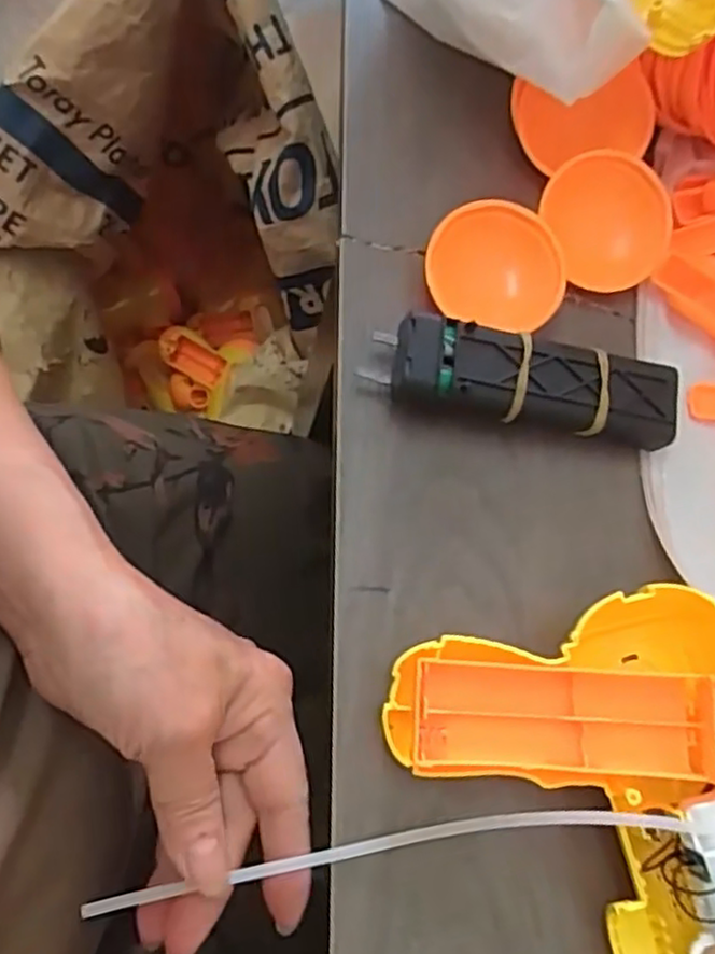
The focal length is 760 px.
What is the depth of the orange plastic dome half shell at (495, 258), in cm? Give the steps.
Edges: (424, 266), (565, 267)
True size ≈ 5.5 cm
Apparent size = √((565 - 424)² + (267 - 266)²) = 141 px
Distance = focal length · true size / apparent size = 760 · 5.5 / 141 = 29.6 cm
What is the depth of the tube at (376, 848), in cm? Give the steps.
Edges: (80, 909), (688, 821)
True size ≈ 19.6 cm
Apparent size = √((688 - 80)² + (909 - 821)²) = 614 px
Distance = focal length · true size / apparent size = 760 · 19.6 / 614 = 24.3 cm
